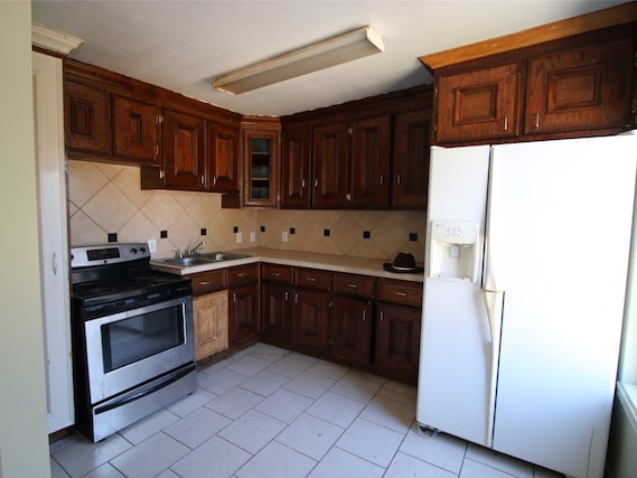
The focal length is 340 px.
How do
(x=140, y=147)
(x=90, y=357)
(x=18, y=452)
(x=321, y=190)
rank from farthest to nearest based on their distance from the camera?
(x=321, y=190)
(x=140, y=147)
(x=90, y=357)
(x=18, y=452)

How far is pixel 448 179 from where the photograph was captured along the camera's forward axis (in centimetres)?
190

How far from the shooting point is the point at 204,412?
2.22 meters

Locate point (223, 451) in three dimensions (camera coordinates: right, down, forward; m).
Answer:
(-0.54, 1.20, 1.87)

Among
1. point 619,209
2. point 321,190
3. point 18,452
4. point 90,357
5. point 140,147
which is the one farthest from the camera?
point 321,190

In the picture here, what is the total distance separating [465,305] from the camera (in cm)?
189

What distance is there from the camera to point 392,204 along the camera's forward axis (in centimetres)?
276

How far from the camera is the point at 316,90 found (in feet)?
8.53

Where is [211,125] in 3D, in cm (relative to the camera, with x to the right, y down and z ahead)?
(-97, -102, 299)

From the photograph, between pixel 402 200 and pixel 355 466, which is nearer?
pixel 355 466

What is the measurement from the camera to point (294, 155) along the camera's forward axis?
3.30 meters

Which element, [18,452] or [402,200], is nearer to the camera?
[18,452]

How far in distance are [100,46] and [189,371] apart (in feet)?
7.06

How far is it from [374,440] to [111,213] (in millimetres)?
2447

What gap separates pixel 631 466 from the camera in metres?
1.45

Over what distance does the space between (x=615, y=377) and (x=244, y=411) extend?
204cm

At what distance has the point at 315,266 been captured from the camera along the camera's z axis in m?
2.92

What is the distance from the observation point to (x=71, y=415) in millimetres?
1918

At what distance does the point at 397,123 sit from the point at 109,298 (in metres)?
2.38

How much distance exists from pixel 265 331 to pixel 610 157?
2818mm

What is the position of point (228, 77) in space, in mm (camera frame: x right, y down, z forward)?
(-606, -1085, 2233)

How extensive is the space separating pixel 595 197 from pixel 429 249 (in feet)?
2.54

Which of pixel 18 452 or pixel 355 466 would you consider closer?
pixel 18 452
